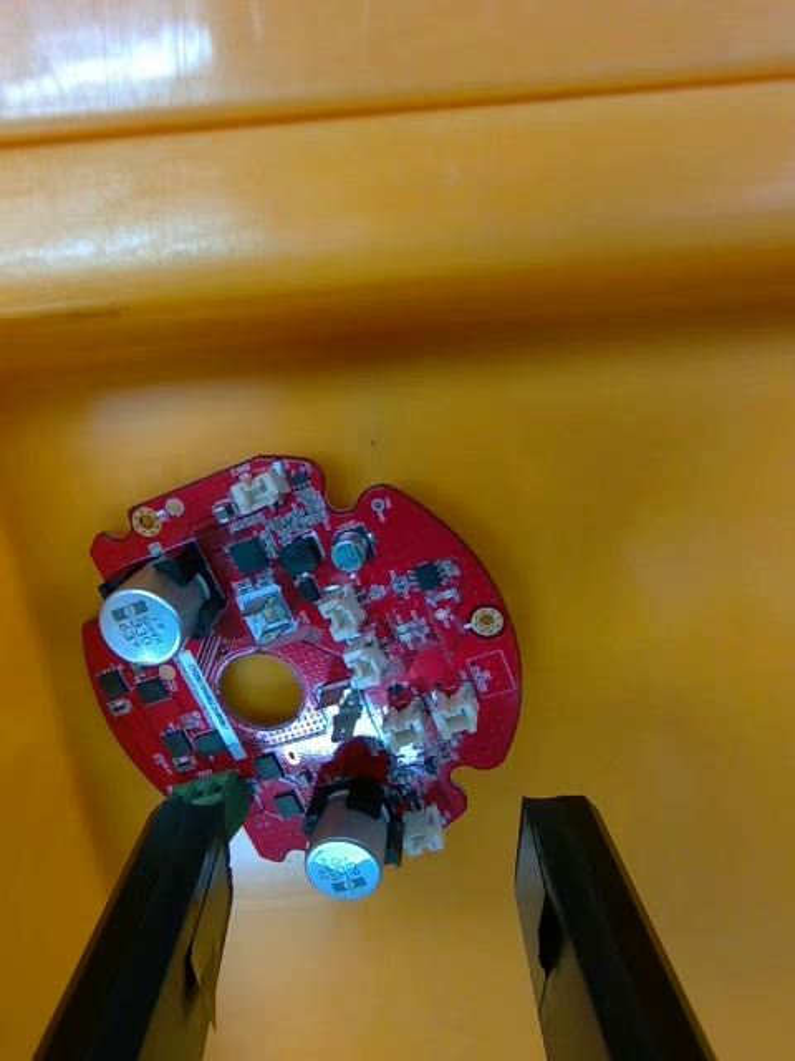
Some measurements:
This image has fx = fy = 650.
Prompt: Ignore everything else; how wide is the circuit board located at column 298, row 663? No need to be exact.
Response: approx. 0.09 meters

